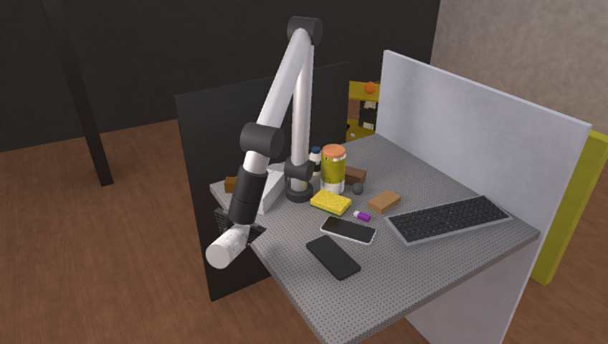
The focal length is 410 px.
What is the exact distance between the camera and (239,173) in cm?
91.0

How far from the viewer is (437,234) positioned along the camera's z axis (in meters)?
1.139

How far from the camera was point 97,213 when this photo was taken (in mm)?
2554

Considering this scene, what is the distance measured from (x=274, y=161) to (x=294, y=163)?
0.551 m

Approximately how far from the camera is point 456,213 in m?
1.219

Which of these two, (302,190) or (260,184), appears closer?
(260,184)

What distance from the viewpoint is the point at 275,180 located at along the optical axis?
1293mm

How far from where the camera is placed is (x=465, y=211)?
1.225 m

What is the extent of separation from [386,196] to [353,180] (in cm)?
12.9

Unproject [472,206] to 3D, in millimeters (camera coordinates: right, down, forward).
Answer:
(513, 103, 1249)

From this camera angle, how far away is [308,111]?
116.7cm

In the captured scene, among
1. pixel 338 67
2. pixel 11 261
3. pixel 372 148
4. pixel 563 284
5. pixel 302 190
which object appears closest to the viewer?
pixel 302 190

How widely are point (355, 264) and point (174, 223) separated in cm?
168.7

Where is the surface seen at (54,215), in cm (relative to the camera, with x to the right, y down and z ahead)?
(-154.6, 26.8, 254.2)

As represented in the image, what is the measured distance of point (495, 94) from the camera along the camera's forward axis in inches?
46.30

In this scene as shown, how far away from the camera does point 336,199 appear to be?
126.2 centimetres

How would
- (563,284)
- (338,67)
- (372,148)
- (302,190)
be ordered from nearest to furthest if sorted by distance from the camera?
(302,190) < (372,148) < (338,67) < (563,284)

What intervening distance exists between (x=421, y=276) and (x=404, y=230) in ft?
0.515

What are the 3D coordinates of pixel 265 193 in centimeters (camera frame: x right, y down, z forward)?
(-11.5, 6.5, 123.1)

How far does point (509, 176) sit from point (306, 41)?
713 millimetres

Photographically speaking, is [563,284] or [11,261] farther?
[11,261]

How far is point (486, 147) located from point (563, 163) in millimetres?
229

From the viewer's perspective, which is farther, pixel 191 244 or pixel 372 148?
pixel 191 244
